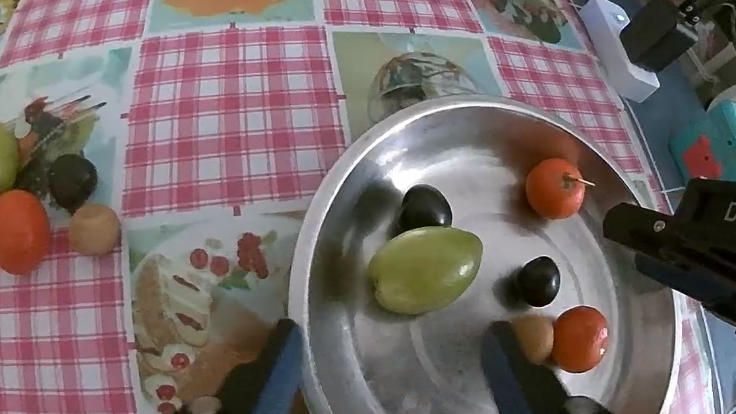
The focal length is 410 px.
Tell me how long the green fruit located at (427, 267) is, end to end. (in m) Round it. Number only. 0.05
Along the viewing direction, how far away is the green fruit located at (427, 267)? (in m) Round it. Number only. 0.17
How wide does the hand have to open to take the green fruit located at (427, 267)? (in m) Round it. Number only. 0.04
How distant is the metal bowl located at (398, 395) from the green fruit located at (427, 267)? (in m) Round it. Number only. 0.06
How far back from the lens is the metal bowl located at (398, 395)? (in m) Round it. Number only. 0.18
